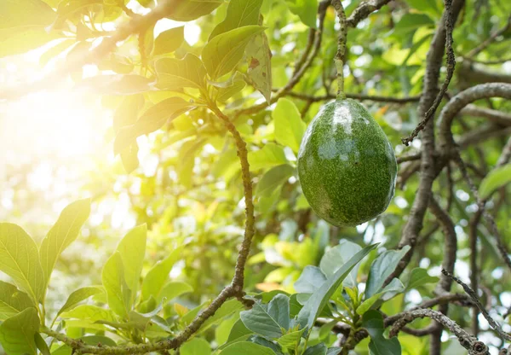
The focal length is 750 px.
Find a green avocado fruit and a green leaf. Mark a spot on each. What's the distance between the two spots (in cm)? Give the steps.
Green avocado fruit: pixel (347, 165), depth ≈ 73.2 cm
Green leaf: pixel (63, 235), depth ≈ 76.2 cm
Offset in the image plane ≈ 29.1 cm
Depth offset = 76.2 - 73.2 = 3.0 cm
Straight-line distance = √(offset in the image plane² + depth offset²) = √(29.1² + 3.0²) = 29.3 cm
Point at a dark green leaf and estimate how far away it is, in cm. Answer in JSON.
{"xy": [328, 290], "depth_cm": 66.7}
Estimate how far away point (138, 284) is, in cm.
85.4
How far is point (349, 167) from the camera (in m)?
0.73
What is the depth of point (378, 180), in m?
0.74
